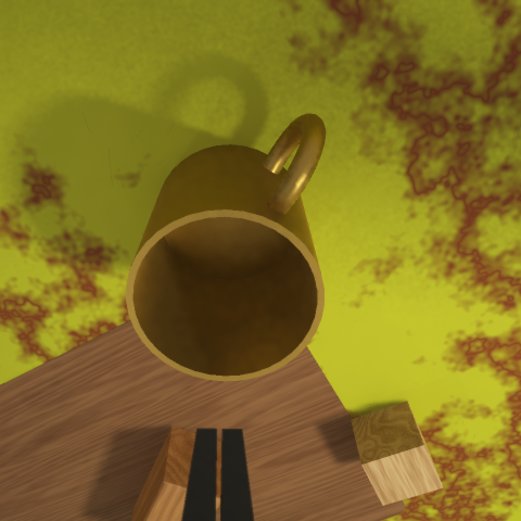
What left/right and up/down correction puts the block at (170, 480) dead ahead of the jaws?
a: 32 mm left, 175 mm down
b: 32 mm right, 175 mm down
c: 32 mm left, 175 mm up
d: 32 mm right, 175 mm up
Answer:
a
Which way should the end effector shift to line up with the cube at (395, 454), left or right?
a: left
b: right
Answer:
b
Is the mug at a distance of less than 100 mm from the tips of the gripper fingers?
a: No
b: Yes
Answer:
a
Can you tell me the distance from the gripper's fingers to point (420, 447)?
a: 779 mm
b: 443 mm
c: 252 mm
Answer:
c
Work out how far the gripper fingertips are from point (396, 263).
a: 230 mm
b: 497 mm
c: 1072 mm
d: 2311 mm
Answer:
a
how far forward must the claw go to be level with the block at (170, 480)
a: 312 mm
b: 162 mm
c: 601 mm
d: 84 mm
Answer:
b
